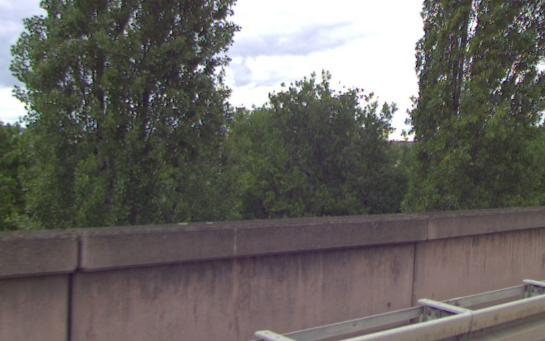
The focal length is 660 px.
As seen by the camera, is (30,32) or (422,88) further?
(422,88)

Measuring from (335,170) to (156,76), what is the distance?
25.2 metres

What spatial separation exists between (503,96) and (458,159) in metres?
2.40

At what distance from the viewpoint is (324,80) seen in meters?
37.7

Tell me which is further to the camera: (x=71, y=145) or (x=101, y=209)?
(x=71, y=145)

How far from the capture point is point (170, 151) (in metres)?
13.3

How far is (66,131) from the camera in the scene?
12.9 meters

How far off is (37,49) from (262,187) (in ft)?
65.0

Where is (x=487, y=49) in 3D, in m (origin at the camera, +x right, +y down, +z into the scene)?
(6.31, -3.41, 19.11)

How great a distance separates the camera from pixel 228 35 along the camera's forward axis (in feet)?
43.1

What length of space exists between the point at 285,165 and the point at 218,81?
1744 centimetres

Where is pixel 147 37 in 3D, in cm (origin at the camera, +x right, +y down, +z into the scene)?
(-251, -258, 1332)

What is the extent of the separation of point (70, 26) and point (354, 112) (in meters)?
29.6

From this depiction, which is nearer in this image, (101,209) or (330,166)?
(101,209)

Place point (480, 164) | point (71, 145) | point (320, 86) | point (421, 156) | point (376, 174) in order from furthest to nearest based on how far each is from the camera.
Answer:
point (320, 86) > point (376, 174) > point (421, 156) > point (480, 164) > point (71, 145)

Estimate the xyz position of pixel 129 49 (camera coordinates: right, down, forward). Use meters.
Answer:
(-2.72, -2.21, 12.61)

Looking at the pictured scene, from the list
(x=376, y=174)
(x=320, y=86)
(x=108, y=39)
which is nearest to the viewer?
(x=108, y=39)

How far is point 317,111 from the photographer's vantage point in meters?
35.2

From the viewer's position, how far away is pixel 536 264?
6.94 m

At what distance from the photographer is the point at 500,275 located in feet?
21.1

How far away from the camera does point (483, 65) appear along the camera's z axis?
22179 mm

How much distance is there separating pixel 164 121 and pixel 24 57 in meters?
3.32

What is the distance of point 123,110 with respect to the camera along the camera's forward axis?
12.9 m
